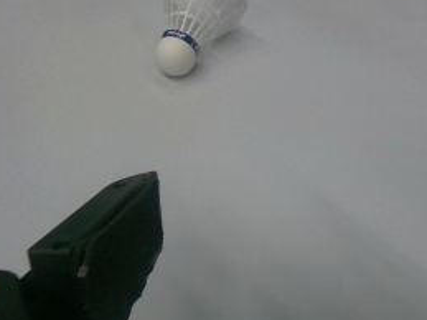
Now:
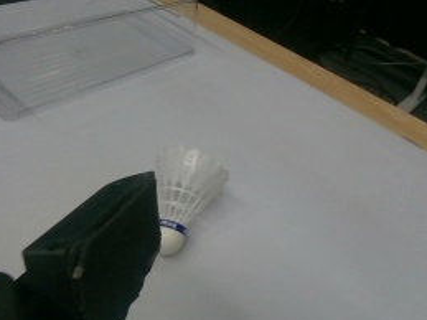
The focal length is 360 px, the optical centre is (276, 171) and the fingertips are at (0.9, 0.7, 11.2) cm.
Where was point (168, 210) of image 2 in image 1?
[176, 20]
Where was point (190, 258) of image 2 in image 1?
[201, 82]
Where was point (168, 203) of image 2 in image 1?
[176, 14]
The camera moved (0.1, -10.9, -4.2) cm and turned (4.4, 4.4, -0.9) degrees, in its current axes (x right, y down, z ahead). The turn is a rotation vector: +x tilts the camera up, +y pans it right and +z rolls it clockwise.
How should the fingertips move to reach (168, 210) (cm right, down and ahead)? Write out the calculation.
Match in image 1: (176, 20)
Lens distortion: small
Corrected for the turn = (176, 20) rotated by (-4.4, -4.4, 0.9) degrees = (151, 47)
Disparity in y = 47 - 210 = -163 px
Pixels from centre = 47 - 171 = -124 px
Depth = (focal length * move down - pixels from centre * move ahead) / disparity = (360 * (-10.9) - (-124) * (-4.2)) / (-163) = (-3924 - 520.8) / (-163) = -4444.8 / (-163) = 27.3 cm
Right of the camera = (x - centre x) * depth / focal length = (168 - 276) * 27.3 / 360 = -8.2 cm
Down from the camera = (y - centre y) * depth / focal length = (210 - 171) * 27.3 / 360 = 3.0 cm
Offset = (right, down, depth) - fingertips = (-8.2, 3.0, 27.3) - (0.9, 0.7, 11.2) = (-9.1, 2.3, 16.1) cm
Between the fingers? no
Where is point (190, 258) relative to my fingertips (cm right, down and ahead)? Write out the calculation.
Match in image 1: (201, 82)
Lens distortion: small
Corrected for the turn = (201, 82) rotated by (-4.4, -4.4, 0.9) degrees = (174, 108)
Disparity in y = 108 - 258 = -150 px
Pixels from centre = 108 - 171 = -63 px
Depth = (focal length * move down - pixels from centre * move ahead) / disparity = (360 * (-10.9) - (-63) * (-4.2)) / (-150) = (-3924 - 264.6) / (-150) = -4188.6 / (-150) = 27.9 cm
Right of the camera = (x - centre x) * depth / focal length = (190 - 276) * 27.9 / 360 = -6.7 cm
Down from the camera = (y - centre y) * depth / focal length = (258 - 171) * 27.9 / 360 = 6.7 cm
Offset = (right, down, depth) - fingertips = (-6.7, 6.7, 27.9) - (0.9, 0.7, 11.2) = (-7.6, 6.0, 16.7) cm
Between the fingers? no
